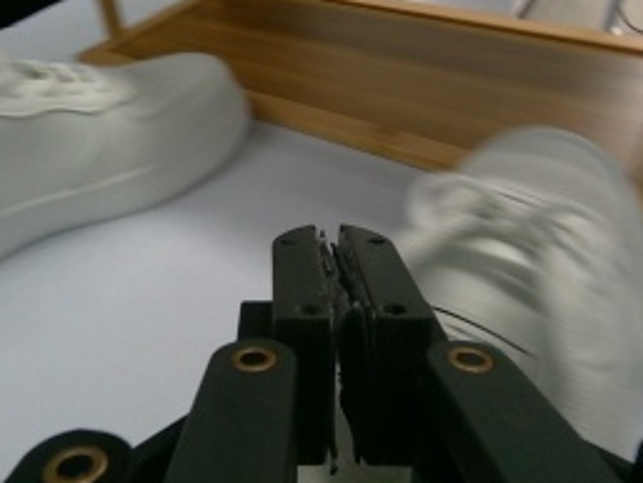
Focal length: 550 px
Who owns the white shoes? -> Can't tell from the photo.
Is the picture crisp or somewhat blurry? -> Somewhat blurry.
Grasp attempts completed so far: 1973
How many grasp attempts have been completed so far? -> 1973 grasp attempts.
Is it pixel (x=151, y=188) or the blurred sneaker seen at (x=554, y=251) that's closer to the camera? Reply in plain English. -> Looking at pixel (x=151, y=188) and the blurred sneaker seen at (x=554, y=251), what sits nearer the lens is the blurred sneaker seen at (x=554, y=251).
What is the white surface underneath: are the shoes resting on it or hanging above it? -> The shoes are resting on it.
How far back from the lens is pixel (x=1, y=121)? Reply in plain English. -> Pixel (x=1, y=121) sits 26 centimeters from the camera.
